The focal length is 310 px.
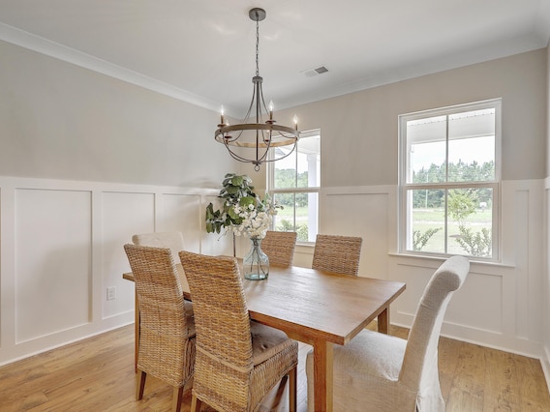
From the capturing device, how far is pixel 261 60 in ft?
9.57

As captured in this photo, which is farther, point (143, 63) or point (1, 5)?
point (143, 63)

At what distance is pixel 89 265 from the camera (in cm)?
287

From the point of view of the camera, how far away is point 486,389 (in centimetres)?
211

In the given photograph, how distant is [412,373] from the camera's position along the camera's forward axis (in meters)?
1.39

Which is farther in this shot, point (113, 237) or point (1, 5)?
point (113, 237)

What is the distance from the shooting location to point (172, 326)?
69.6 inches

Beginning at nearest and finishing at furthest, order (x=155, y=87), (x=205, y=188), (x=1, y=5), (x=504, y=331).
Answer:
(x=1, y=5)
(x=504, y=331)
(x=155, y=87)
(x=205, y=188)

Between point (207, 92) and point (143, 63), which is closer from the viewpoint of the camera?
point (143, 63)

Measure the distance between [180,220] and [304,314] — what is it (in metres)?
2.55

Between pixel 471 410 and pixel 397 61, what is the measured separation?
2.84 meters

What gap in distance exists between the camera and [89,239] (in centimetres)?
286

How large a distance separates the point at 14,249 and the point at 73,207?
0.54 m

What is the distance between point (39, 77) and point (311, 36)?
7.54ft

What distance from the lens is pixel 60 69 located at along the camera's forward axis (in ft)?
8.71

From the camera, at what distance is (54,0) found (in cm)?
202

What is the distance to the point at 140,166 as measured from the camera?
328cm

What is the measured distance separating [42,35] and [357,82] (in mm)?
2962

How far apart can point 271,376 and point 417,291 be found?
2043 mm

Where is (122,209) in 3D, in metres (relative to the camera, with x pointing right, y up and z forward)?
(-1.56, -0.04, 3.11)

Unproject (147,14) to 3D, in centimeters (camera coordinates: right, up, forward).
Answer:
(-92, 138, 219)

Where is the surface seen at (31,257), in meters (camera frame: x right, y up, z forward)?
(-2.02, -0.43, 2.50)

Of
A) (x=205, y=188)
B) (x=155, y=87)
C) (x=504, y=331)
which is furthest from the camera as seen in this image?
(x=205, y=188)
